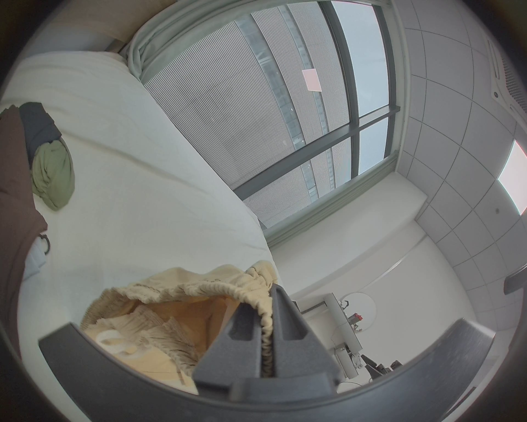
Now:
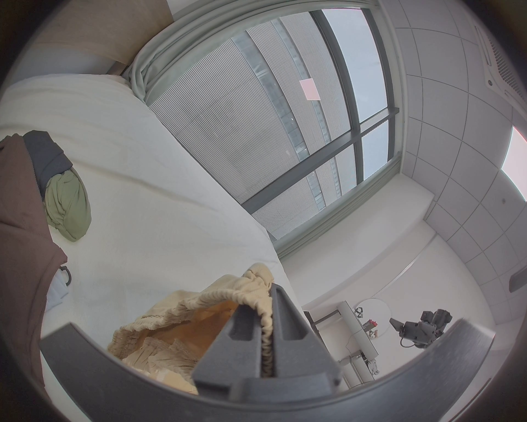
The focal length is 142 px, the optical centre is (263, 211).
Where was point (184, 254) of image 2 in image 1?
[168, 232]
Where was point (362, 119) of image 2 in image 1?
[362, 113]
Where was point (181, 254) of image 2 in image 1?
[165, 231]
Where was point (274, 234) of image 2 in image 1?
[264, 222]
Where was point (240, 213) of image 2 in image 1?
[231, 199]
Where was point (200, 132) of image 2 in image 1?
[195, 113]
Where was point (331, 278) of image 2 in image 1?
[319, 269]
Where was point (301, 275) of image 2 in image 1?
[290, 265]
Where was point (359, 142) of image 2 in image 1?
[356, 136]
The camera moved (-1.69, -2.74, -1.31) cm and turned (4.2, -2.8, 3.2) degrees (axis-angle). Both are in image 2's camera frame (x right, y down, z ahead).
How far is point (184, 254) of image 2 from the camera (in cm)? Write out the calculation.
Same point in image 1: (168, 232)
Lens distortion: too large to triangulate
Depth by eye ≈ 38.7 cm
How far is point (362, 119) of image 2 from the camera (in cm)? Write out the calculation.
Same point in image 1: (362, 113)
Lens distortion: too large to triangulate
Depth by eye ≈ 139.2 cm
